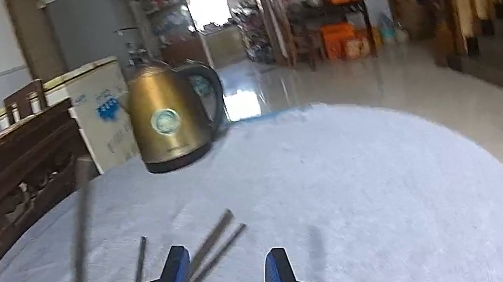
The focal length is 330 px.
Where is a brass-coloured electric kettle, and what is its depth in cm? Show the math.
Pixel: (175, 133)
Opposite edges: (160, 62), (195, 159)
Size in the image = √((195 − 160)² + (159 − 62)²) = 103 px
Actual size ≈ 20.8 cm
Distance = focal length × actual size / size in the image = 330 × 20.8 / 103 = 66.6 cm
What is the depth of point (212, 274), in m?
0.356
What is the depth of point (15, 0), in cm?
211.4
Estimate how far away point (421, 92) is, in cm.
217.7
